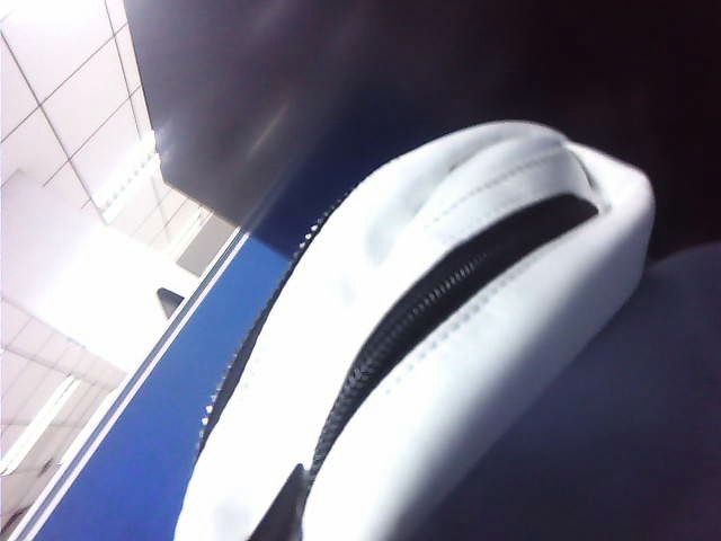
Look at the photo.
Q1. what is distance of the spot at pixel (575, 16) to the camera
A1. Roughly 18.1 cm.

Q2. Is the spot at pixel (284, 150) more than 50 cm from where the picture was taken? Answer yes or no.
A2. No.

Q3. Okay, the spot at pixel (81, 399) versus the spot at pixel (157, 365): which one's closer to the camera?
A3. The spot at pixel (157, 365).

Q4. How far off is the spot at pixel (172, 454) from the spot at pixel (14, 510)?
A4. Roughly 478.6 cm.

Q5. Checking: how far is the spot at pixel (172, 454) from my camera right now?
A5. Roughly 60.5 cm.

Q6. Could you estimate how far the spot at pixel (5, 114) is from the camera?
A6. Roughly 207.3 cm.

